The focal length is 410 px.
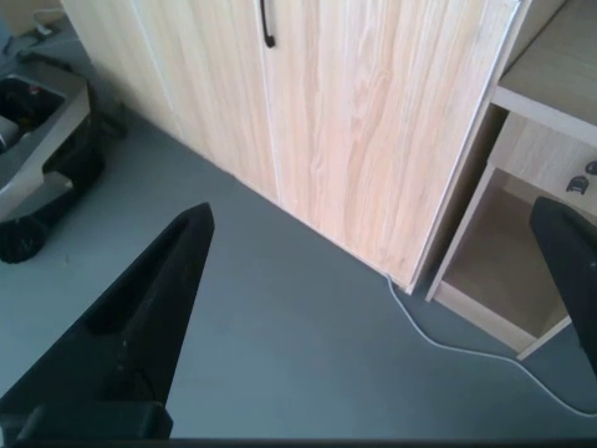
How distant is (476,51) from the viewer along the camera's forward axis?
0.52 metres

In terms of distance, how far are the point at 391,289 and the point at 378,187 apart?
1.185 feet

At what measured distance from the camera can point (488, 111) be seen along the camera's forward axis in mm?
565

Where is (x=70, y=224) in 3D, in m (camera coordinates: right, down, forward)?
(-0.617, 0.003, 1.184)

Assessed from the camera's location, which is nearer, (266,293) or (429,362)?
(429,362)

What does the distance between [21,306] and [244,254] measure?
537mm

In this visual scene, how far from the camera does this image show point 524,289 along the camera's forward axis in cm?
92.6

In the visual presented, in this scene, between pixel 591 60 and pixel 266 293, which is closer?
pixel 591 60

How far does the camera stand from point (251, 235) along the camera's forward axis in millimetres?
1161

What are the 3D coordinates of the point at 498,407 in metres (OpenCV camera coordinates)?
(0.456, 0.419, 0.893)

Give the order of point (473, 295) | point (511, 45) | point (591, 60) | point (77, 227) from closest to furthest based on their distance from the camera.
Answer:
point (511, 45), point (591, 60), point (473, 295), point (77, 227)

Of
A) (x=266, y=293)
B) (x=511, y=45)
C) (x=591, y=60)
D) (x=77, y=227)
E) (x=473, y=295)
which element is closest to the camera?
(x=511, y=45)

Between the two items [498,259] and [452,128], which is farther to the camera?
[498,259]

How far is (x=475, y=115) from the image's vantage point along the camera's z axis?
1.877ft

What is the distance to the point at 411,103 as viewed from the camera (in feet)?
2.07

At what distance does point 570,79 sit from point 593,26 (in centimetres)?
16.1

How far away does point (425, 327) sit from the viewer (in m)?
1.00

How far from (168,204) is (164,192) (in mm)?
48

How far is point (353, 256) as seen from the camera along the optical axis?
112.1 cm

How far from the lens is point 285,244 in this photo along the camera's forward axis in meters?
1.14

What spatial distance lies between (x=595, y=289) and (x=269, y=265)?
1.03 meters

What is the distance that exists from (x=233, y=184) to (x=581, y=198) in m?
0.93

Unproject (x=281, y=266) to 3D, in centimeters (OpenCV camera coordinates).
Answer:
(-3.8, 11.7, 110.4)
